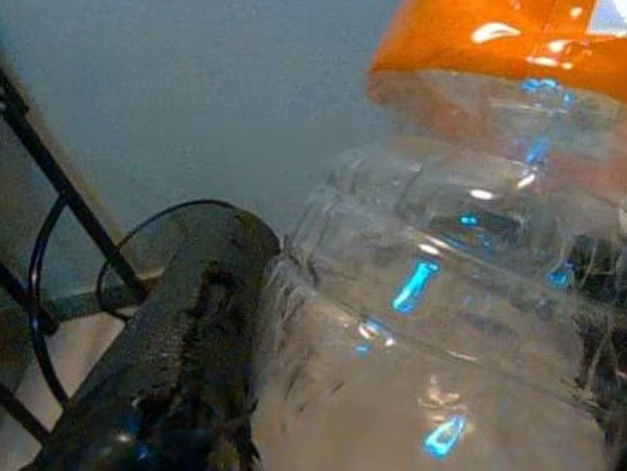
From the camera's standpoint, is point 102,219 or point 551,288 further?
point 102,219

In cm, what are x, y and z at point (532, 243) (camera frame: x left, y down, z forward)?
(-2.3, 0.1, 6.6)

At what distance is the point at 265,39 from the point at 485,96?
887 millimetres

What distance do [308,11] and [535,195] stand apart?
872 mm

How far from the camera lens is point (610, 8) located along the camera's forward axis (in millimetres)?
62

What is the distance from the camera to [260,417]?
0.077 m

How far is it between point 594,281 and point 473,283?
0.013m

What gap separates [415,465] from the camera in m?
0.073

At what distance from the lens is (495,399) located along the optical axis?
0.225 ft

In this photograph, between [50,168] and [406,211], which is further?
[50,168]

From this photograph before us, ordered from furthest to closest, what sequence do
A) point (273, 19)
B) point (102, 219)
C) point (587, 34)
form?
point (102, 219)
point (273, 19)
point (587, 34)

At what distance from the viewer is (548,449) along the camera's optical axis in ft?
0.230

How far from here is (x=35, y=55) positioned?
95.4cm

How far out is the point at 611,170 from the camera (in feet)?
0.214

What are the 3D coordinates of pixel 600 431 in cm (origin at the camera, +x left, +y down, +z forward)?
(-3.2, 2.2, 7.0)

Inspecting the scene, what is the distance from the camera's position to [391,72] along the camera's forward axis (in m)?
0.073

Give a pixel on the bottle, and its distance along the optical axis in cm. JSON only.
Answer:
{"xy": [508, 278], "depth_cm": 6.6}

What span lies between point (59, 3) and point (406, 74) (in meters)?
0.955
